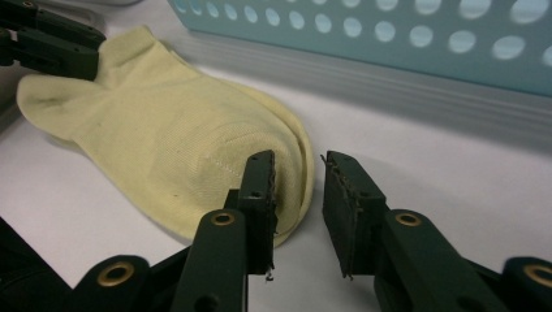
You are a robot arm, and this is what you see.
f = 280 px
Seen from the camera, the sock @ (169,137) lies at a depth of 13.2 centimetres.
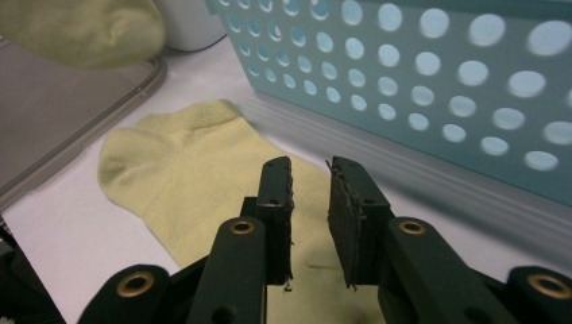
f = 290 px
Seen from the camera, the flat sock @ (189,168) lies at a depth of 17.3 centimetres.
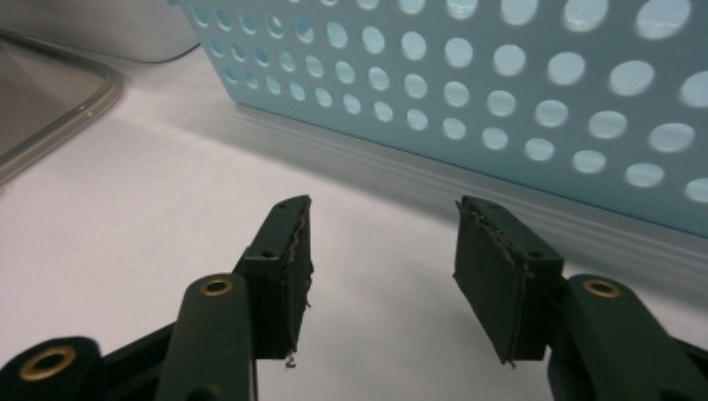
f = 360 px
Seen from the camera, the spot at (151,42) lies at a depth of 24.2 centimetres.
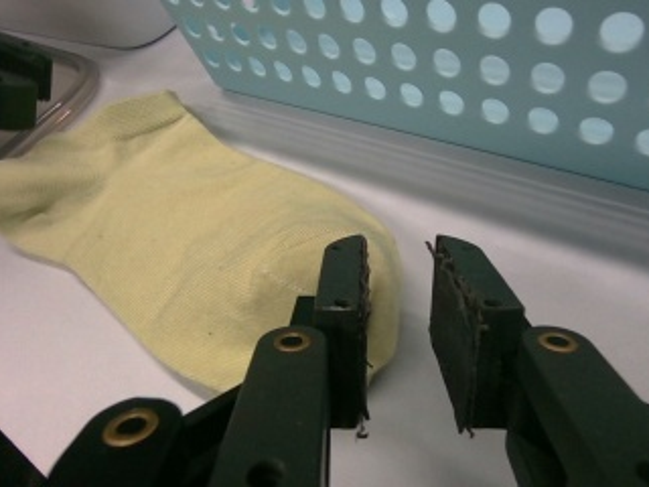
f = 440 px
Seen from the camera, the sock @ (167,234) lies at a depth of 17.1 centimetres.
